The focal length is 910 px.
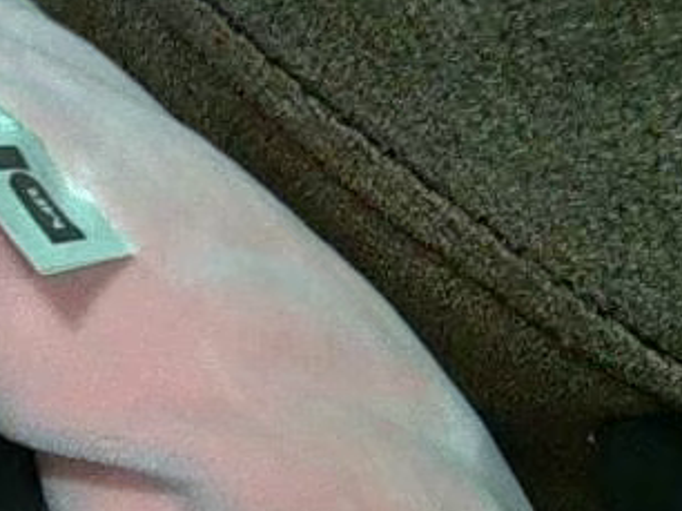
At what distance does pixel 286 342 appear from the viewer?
9.0 cm

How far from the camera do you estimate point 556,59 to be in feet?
0.31

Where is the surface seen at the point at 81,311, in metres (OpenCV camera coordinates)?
(-0.024, 0.005, 0.082)

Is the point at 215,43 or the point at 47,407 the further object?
the point at 215,43

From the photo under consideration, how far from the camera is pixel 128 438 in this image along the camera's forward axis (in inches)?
3.13

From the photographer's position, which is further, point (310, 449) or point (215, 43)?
point (215, 43)

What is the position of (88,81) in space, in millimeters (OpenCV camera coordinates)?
(-27, -19, 98)

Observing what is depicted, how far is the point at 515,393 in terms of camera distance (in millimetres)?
106

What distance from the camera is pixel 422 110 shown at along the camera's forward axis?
103mm

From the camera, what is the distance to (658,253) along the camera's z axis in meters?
0.09

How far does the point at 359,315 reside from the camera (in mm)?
97

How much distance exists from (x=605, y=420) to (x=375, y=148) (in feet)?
0.13

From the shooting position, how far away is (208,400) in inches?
3.27

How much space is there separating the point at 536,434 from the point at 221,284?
0.04 meters

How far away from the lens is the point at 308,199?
0.10m

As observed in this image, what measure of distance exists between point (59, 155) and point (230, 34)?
3.0cm

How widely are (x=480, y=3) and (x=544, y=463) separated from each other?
0.05 meters

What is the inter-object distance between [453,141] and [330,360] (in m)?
0.03

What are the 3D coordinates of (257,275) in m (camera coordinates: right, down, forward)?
(-0.009, 0.002, 0.093)

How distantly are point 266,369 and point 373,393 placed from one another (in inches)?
0.49
